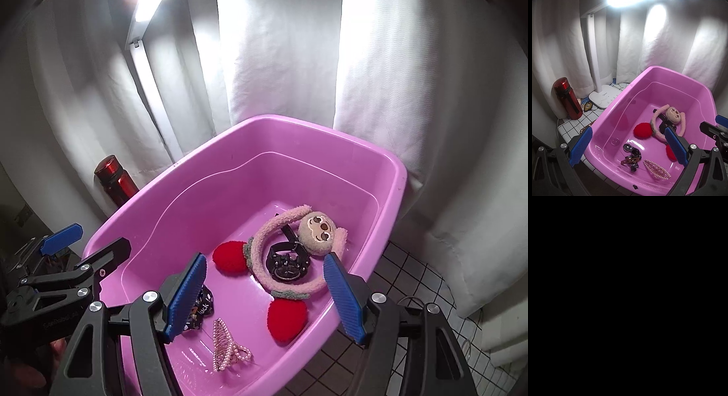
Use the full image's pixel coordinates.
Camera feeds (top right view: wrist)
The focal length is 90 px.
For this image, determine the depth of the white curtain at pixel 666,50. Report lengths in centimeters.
The white curtain at pixel 666,50 sits about 29.1 centimeters away.
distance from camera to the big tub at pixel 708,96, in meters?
Roughly 0.228 meters from the viewpoint.
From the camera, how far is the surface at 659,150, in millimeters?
It's about 275 millimeters away.
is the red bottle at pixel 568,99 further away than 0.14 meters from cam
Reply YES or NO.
YES
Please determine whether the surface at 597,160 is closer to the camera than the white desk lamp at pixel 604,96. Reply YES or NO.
YES
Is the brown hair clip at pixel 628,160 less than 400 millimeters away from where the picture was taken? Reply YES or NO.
YES
